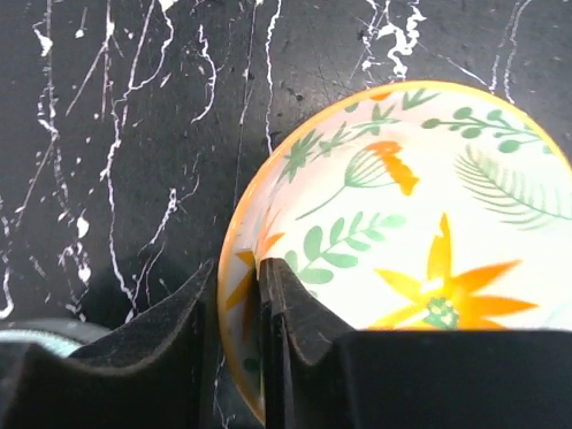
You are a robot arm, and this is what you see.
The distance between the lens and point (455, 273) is 7.2 inches.
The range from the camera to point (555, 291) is 6.2 inches.
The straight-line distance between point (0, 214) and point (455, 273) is 8.1 inches.
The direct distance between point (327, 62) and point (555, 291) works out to 4.7 inches.
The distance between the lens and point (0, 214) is 8.1 inches.
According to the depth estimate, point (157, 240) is 8.0 inches from the camera.
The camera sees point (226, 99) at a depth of 7.5 inches.
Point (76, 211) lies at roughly 8.0 inches from the camera.
